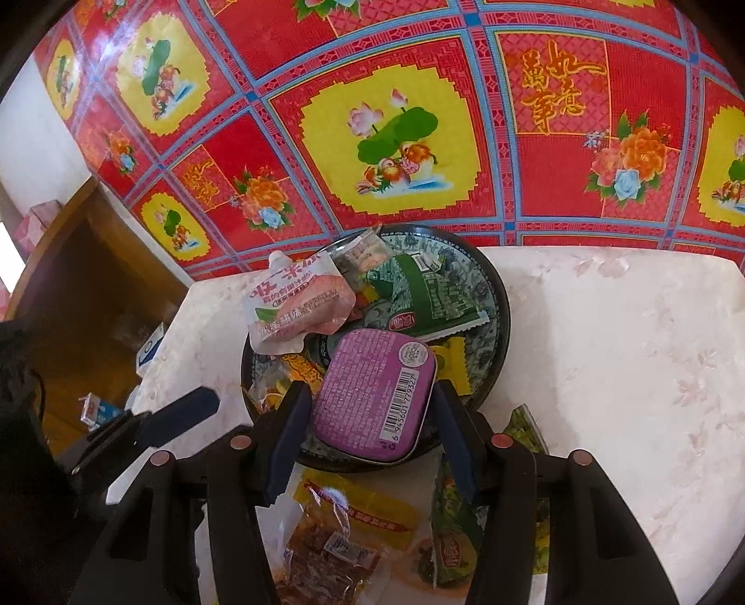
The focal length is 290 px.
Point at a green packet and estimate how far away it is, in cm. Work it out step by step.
Location: (430, 307)
Opposite edges: (407, 254), (444, 336)
Apparent size = √((444 − 407)² + (336 − 254)²) = 90 px
True size ≈ 4.8 cm
Depth = focal length × true size / apparent size = 290 × 4.8 / 90 = 15.5 cm
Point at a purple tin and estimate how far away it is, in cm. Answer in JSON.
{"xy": [373, 398], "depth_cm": 11.2}
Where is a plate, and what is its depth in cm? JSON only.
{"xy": [464, 263], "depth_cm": 17.6}
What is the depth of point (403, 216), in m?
0.211
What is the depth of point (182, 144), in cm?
18.1
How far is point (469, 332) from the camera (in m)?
0.149
